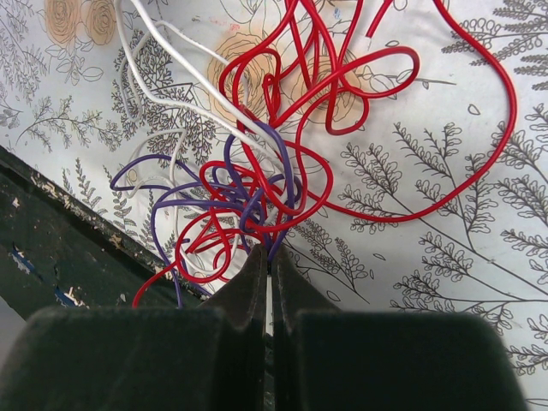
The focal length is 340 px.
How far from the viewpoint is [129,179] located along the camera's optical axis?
0.199 metres

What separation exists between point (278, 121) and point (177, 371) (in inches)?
4.35

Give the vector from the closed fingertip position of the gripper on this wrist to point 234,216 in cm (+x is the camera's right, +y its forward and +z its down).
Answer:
(-1.8, 1.3, -1.6)

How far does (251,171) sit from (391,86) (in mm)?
66

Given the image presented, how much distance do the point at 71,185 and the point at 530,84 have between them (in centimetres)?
25.3

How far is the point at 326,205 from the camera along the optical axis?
138 mm

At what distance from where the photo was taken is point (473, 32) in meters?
0.105

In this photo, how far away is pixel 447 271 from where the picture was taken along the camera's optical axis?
0.119m

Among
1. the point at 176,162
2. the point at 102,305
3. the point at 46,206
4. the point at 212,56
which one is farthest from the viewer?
the point at 46,206

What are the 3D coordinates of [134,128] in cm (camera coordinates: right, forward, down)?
(-7.9, 19.0, -4.6)

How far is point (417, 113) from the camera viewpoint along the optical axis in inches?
4.59

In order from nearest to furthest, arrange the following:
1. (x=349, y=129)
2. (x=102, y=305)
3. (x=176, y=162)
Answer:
(x=349, y=129) < (x=176, y=162) < (x=102, y=305)

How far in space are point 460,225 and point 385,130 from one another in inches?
1.66

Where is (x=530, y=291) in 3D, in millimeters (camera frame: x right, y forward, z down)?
(83, 108, 27)

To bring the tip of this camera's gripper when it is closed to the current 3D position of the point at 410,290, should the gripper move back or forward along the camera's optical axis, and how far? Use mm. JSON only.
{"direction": "back", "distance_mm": 23}

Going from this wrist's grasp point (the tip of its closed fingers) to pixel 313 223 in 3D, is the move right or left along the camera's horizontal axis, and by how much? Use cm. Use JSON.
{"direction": "right", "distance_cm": 1.8}

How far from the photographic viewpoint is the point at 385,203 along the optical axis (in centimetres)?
12.7

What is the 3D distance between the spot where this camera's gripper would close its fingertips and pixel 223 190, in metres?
0.035

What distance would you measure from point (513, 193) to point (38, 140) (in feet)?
0.949

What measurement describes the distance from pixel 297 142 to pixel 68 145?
17.3 centimetres

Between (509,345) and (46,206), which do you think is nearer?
(509,345)

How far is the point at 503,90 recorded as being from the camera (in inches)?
4.08

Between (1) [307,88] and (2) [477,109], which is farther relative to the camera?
(1) [307,88]

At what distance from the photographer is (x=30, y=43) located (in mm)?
231

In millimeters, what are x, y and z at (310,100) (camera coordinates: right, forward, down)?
(14, 135, -44)

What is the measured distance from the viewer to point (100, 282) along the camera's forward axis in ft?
0.783

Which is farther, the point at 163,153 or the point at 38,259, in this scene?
the point at 38,259
